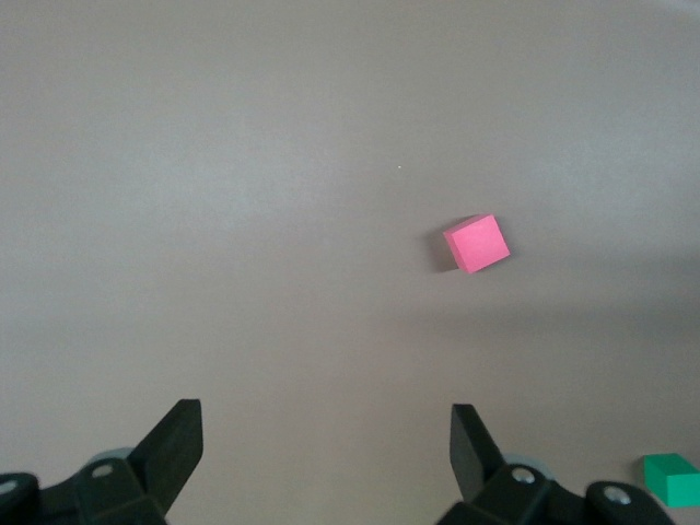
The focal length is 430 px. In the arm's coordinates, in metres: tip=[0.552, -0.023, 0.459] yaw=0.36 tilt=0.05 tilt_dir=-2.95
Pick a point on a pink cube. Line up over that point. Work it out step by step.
Pink cube: at (477, 243)
Spot straight below the gripper: (361, 284)
Gap right in the image ≈ 0.155 m
Gap up in the image ≈ 0.058 m
Image right, in the arm's axes = (cos(yaw), sin(yaw)) = (cos(0.36), sin(0.36)) = (0.936, 0.352)
Image up, in the arm's axes = (-sin(yaw), cos(yaw)) = (-0.352, 0.936)
Move = gap right · image right + gap up · image up = 0.155 · (0.936, 0.352) + 0.058 · (-0.352, 0.936) = (0.125, 0.109) m
New position = tip + move = (0.552, -0.023) + (0.125, 0.109) = (0.677, 0.086) m
Distance to move = √(0.125² + 0.109²) = 0.166 m
Lined up before the move (within 0.02 m)? 0.166 ≥ 0.02, so no
